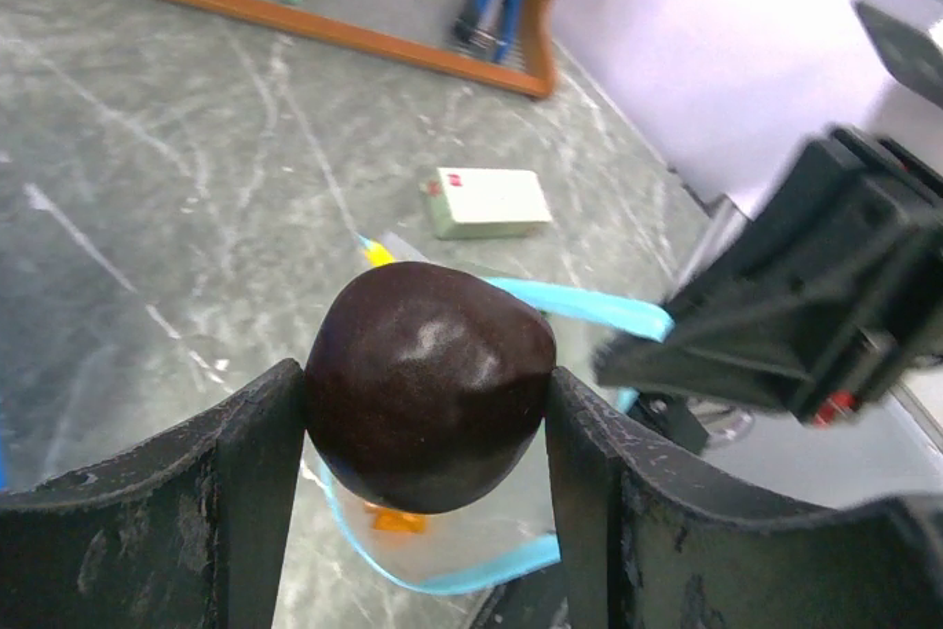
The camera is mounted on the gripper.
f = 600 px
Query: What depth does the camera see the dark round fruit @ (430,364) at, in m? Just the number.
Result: 0.122
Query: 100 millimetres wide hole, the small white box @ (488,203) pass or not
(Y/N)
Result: Y.
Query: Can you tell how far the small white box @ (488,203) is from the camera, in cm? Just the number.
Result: 54.7
